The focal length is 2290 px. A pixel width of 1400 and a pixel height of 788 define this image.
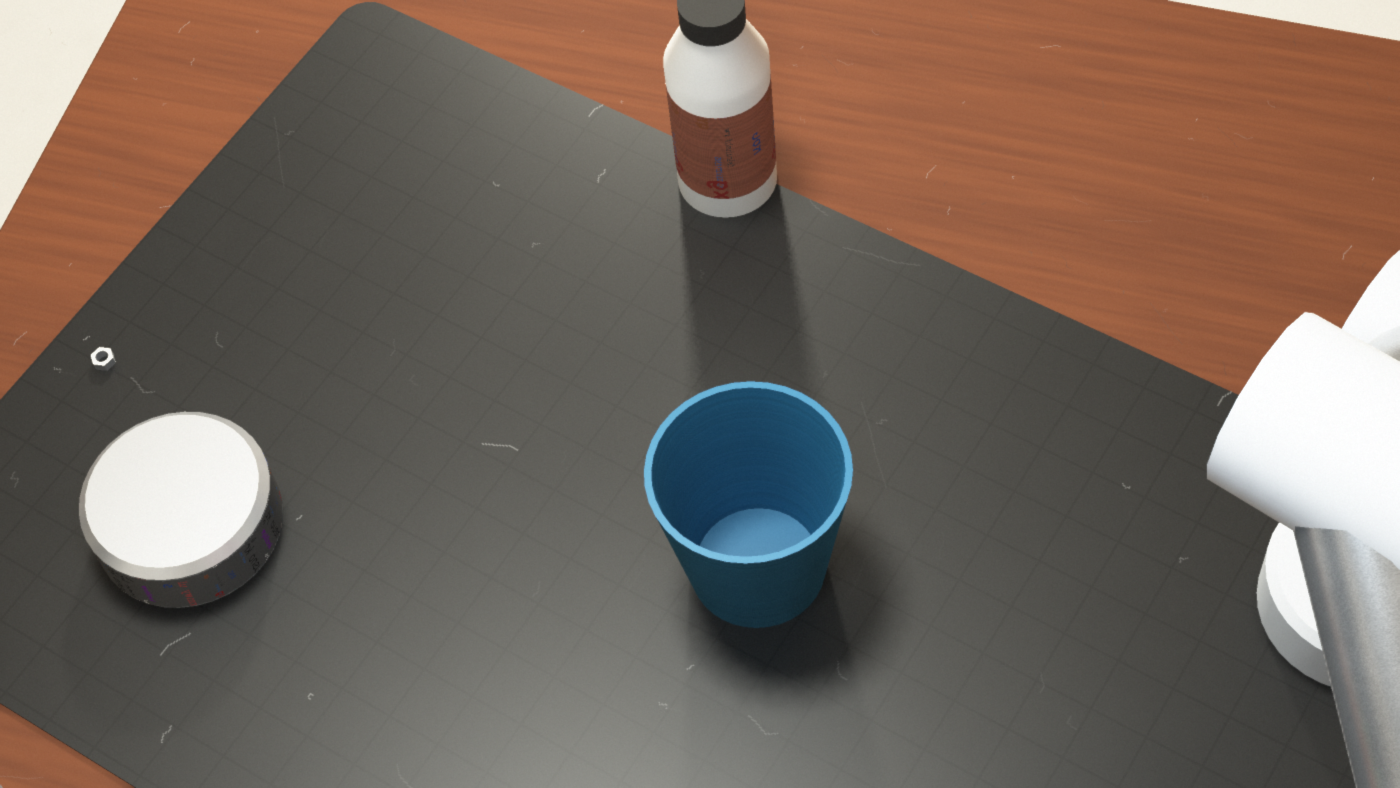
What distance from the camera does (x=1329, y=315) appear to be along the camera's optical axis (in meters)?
1.059

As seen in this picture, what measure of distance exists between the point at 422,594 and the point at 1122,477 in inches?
12.39

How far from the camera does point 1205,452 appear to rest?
1.024 metres

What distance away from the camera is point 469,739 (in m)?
0.975

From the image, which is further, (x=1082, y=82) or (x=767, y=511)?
(x=1082, y=82)

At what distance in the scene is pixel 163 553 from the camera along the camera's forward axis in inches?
39.07

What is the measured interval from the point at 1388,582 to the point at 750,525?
0.362 metres

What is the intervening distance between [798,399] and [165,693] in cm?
30.4

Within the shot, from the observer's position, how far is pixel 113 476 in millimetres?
1015

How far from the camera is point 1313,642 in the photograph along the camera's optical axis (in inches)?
36.92

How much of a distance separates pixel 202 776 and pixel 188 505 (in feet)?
0.388

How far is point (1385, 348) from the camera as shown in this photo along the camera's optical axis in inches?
29.93

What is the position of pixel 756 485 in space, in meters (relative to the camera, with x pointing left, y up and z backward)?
(-0.025, -0.040, -1.007)

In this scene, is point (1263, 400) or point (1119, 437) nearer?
point (1263, 400)

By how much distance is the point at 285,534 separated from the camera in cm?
103.4

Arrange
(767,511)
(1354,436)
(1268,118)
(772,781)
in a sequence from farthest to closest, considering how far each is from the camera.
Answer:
1. (1268,118)
2. (767,511)
3. (772,781)
4. (1354,436)

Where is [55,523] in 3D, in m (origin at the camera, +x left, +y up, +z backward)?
(0.294, -0.059, -1.045)
